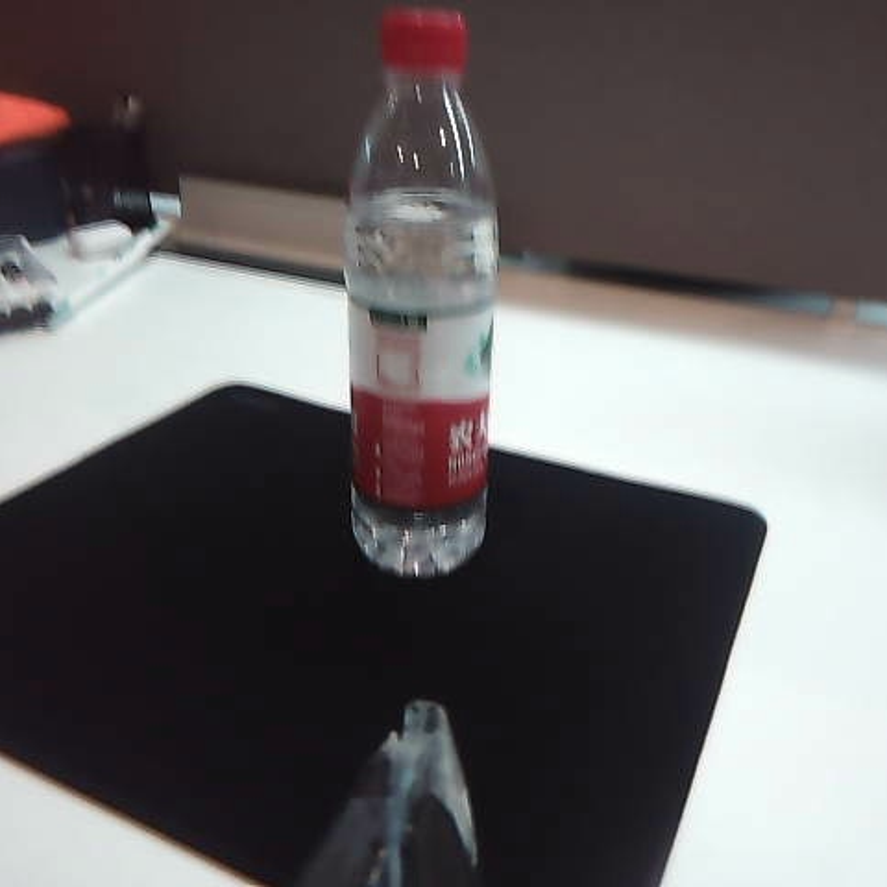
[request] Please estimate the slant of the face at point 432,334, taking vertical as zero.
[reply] 4°
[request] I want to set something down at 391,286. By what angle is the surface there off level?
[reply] 83°
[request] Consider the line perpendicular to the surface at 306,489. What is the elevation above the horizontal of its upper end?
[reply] 89°
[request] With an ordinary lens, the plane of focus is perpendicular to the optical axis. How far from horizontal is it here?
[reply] 62°
